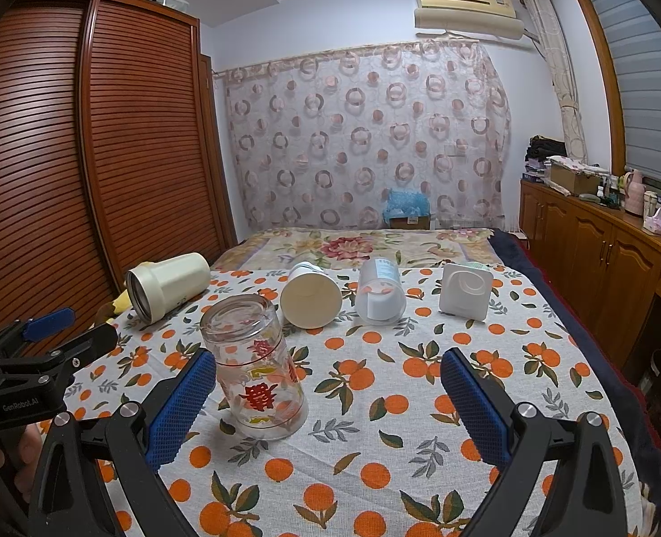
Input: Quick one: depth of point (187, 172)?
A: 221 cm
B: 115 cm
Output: B
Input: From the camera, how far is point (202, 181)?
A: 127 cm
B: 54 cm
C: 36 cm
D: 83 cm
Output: A
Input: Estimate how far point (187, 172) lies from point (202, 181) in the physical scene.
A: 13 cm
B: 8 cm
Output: A
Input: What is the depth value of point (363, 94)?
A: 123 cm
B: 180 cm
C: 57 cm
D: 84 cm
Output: B
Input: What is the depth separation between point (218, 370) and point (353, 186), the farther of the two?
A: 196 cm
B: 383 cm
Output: A
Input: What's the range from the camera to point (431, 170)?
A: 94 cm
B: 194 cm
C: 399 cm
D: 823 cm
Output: B
